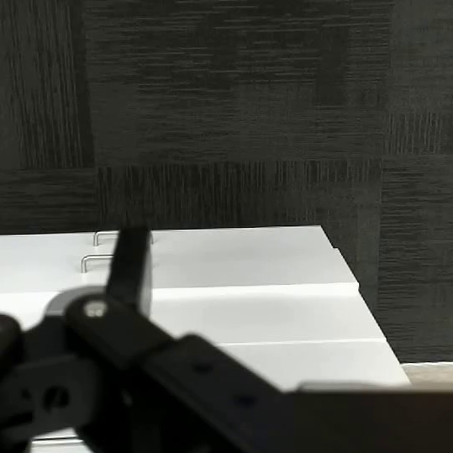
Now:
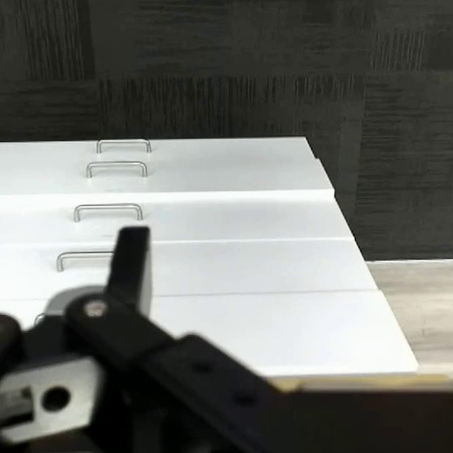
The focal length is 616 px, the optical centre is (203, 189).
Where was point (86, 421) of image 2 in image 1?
on the gripper
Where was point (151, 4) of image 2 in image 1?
[154, 88]
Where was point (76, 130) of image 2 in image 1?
[74, 221]
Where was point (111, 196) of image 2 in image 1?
hidden
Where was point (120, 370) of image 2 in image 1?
on the gripper
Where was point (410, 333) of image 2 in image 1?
hidden
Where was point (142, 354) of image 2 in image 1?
on the gripper
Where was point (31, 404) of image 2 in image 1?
on the gripper
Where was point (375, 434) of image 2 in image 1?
on the gripper
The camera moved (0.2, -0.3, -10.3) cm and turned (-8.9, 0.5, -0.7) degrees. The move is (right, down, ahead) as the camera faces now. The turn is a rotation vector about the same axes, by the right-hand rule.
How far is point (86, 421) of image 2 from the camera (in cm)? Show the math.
In image 1: it moves with the camera, so can't triangulate
Estimated depth ≈ 11.6 cm
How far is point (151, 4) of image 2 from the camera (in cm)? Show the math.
In image 1: (154, 88)
Lens distortion: small
Without the rotation = (154, 88) rotated by (8.9, -0.5, 0.7) degrees = (148, -14)
Shift in y = -14 - 4 = -18 px
Pixels from centre = -14 - 189 = -203 px
Depth = (focal length · move down - pixels from centre · move ahead) / shift = (616 · (-0.3) - (-203) · (-10.3)) / (-18) = (-184.8 - 2090.9) / (-18) = -2275.7 / (-18) = 126.4 cm
